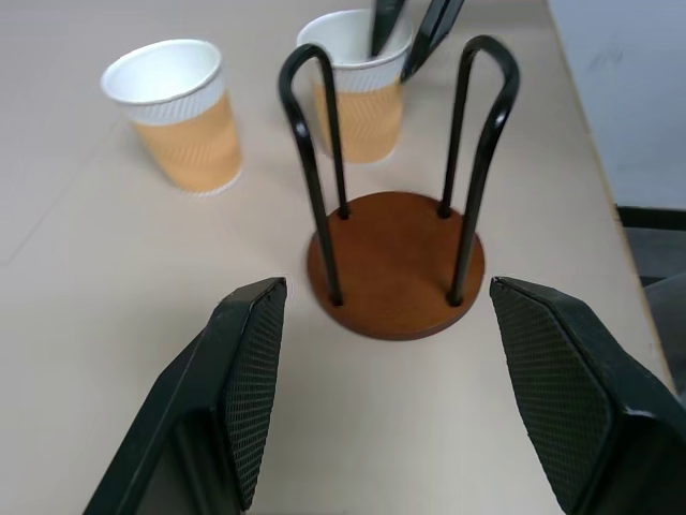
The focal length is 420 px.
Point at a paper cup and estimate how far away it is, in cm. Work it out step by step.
Pixel: (167, 85)
Edges: (143, 47), (238, 173)
Span in the image = √((238 - 143)² + (173 - 47)²) = 158 px
True span ≈ 10.4 cm
Distance = focal length × true span / span in the image = 420 × 10.4 / 158 = 27.6 cm
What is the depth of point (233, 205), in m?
0.30
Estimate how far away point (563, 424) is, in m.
0.07
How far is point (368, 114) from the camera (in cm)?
26.8
